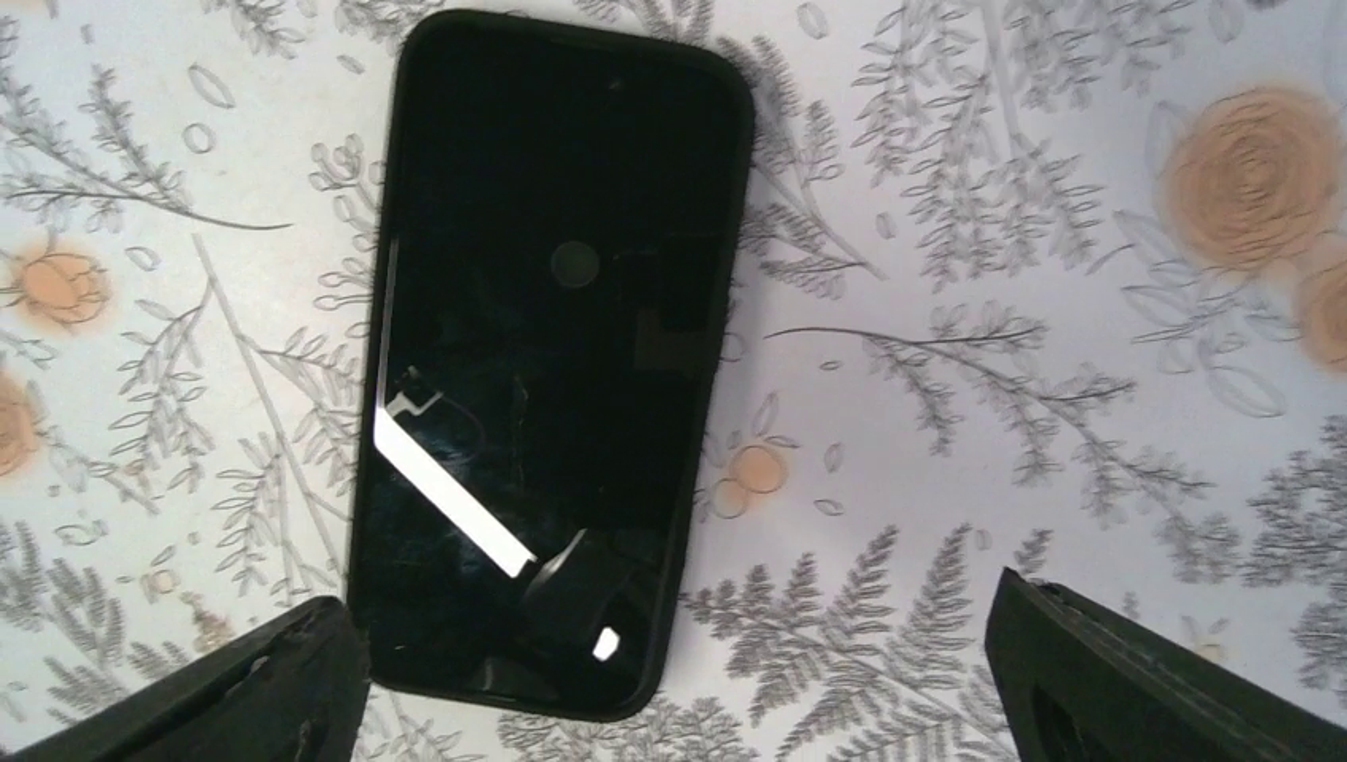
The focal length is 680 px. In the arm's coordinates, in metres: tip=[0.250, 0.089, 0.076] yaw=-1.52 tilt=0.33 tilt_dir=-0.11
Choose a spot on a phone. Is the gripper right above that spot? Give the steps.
Phone: pixel (572, 130)
Going straight down, the gripper lands at: (679, 500)
Error right in the picture ≈ -0.022 m
Error up in the picture ≈ 0.082 m
Picture right, in the arm's axes = (cos(yaw), sin(yaw)) = (cos(-1.52), sin(-1.52)) = (0.051, -0.999)
Picture up, in the arm's axes = (-sin(yaw), cos(yaw)) = (0.999, 0.051)
Move = error right × picture right + error up × picture up = -0.022 × (0.051, -0.999) + 0.082 × (0.999, 0.051) = (0.081, 0.026) m
Goal = tip + move = (0.250, 0.089) + (0.081, 0.026) = (0.331, 0.115) m
Length of the move = √(0.081² + 0.026²) = 0.085 m
Lined up (within 0.02 m)? 0.085 ≥ 0.02, so no
